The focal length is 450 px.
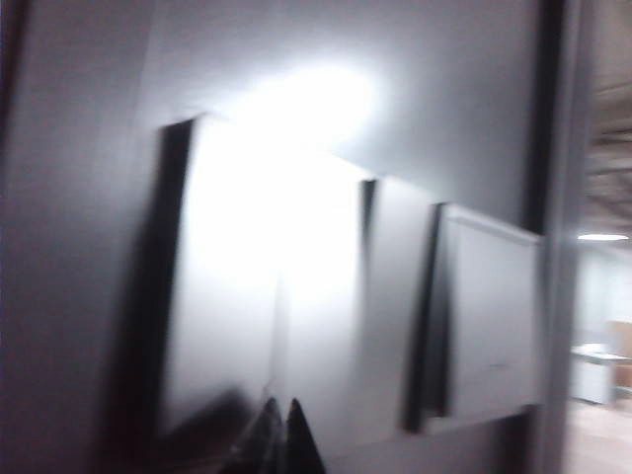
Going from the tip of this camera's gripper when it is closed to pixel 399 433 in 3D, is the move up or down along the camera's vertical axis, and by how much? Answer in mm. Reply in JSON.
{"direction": "down", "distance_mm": 31}

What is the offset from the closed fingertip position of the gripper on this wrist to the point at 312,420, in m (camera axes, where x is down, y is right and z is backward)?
(0.014, 0.006, -0.034)

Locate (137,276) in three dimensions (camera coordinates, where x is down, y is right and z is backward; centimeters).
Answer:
(0.9, -4.3, -10.4)

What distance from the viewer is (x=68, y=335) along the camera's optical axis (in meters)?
0.093

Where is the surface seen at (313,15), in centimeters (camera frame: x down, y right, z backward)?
(-7.3, -0.4, -14.8)

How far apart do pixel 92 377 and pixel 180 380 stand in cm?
1.8

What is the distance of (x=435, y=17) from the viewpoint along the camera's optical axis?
19.6 cm

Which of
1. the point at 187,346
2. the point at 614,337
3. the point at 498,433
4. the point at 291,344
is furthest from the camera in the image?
the point at 614,337

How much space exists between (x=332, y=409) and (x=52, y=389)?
75mm

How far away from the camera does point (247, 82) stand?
0.128m

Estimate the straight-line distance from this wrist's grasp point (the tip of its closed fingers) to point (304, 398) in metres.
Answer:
0.033

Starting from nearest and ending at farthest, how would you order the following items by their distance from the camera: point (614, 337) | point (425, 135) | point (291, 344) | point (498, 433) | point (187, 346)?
point (187, 346) < point (291, 344) < point (425, 135) < point (498, 433) < point (614, 337)

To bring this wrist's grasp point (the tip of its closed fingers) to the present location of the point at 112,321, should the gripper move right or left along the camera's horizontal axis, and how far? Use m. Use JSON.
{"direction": "left", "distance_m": 0.037}

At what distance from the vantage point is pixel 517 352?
217mm

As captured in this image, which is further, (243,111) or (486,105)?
(486,105)

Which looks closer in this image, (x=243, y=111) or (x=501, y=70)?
(x=243, y=111)

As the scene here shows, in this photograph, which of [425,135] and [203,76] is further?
[425,135]

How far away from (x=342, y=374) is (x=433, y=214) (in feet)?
0.243

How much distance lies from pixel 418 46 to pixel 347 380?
0.443 ft

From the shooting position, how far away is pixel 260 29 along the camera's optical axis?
132 mm

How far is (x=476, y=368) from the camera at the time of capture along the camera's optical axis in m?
0.192

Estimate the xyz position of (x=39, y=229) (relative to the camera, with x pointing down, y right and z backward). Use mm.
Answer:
(-2, -57, -89)

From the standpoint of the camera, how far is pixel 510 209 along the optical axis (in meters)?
0.234

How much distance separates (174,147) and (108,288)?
3.7 cm

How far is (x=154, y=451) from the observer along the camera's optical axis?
99mm

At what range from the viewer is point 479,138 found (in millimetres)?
216
